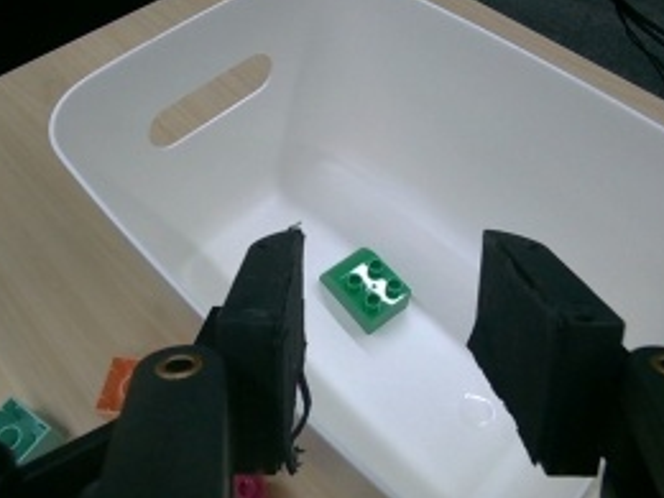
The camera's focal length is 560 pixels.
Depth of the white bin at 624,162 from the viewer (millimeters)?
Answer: About 239 mm from the camera.
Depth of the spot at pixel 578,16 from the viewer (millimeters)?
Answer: It's roughly 1526 mm from the lens.
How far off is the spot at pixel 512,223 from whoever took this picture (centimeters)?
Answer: It's 31.8 cm away.
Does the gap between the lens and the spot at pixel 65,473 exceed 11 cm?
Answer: nope
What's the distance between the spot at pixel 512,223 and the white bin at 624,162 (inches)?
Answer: Looks like 3.4 in.
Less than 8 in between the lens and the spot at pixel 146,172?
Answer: nope
